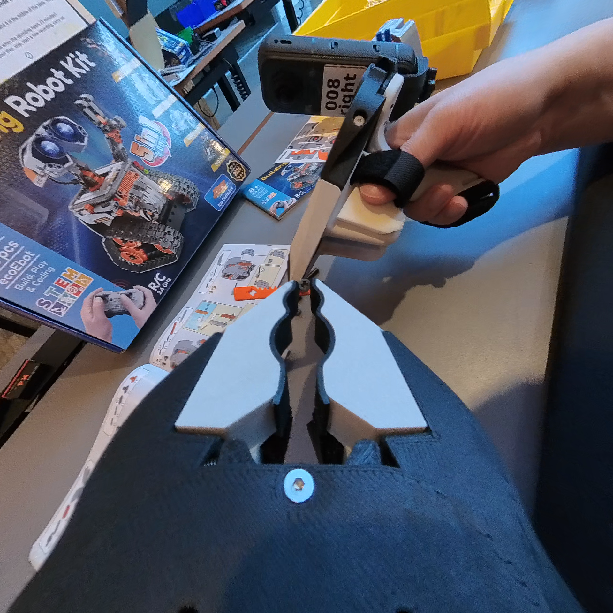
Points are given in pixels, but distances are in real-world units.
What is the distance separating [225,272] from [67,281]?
6.22 inches

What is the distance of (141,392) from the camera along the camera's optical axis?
259 millimetres

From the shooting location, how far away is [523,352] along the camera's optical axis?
16.9 cm

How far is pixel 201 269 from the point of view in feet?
1.184

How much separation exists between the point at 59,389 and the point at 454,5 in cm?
68.6

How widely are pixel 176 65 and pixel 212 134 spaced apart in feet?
6.448

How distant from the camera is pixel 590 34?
0.140 meters

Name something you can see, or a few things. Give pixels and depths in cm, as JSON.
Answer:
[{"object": "open manual", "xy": [232, 298], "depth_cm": 30.1}]

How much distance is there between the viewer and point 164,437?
0.062 meters

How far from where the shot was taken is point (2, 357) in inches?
80.72

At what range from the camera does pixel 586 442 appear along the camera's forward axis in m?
0.125

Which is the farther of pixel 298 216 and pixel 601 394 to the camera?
pixel 298 216

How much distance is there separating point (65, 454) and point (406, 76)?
471 millimetres

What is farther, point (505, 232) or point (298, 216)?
point (298, 216)

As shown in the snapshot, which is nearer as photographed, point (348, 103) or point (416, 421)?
point (416, 421)

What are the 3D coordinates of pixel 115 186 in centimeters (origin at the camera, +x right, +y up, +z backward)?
(-21.9, 13.7, -29.5)

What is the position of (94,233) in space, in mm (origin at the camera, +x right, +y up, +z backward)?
(-232, 80, -282)

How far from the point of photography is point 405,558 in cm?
4.1
